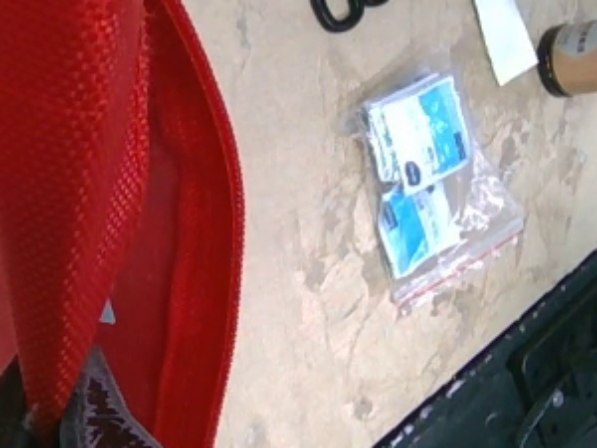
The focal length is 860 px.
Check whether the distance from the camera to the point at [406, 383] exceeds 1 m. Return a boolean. false
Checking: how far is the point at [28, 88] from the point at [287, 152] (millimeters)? 358 mm
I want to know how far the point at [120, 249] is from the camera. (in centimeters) 10.3 cm
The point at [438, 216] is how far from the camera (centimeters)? 49.9 cm
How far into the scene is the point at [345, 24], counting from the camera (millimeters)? 455 mm
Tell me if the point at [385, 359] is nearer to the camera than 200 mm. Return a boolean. false
